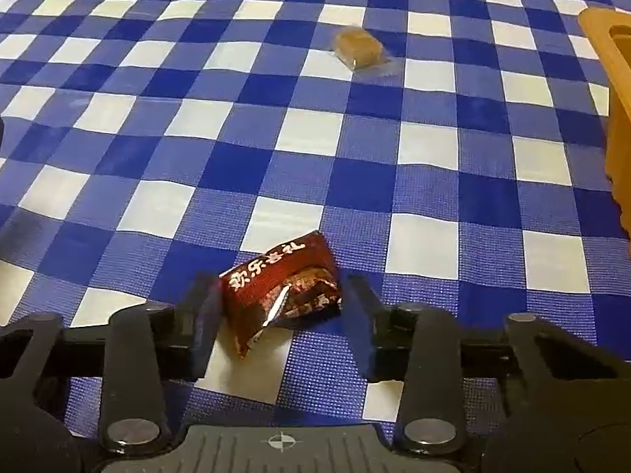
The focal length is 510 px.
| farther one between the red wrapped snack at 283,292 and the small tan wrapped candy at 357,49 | small tan wrapped candy |
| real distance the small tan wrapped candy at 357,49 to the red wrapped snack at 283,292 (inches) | 6.4 |
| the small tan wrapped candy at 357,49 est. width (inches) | 1.2 |
